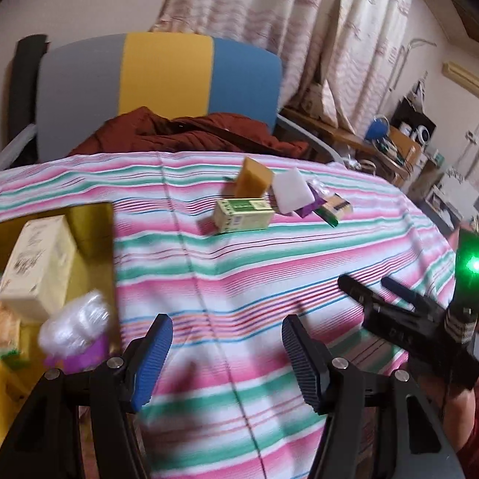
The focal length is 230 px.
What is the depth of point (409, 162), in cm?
145.0
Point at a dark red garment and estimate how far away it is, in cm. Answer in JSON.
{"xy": [138, 130], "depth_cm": 48.1}
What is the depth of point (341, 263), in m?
0.291
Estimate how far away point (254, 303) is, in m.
0.220
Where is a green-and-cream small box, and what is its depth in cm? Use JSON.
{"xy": [247, 213], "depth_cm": 26.5}
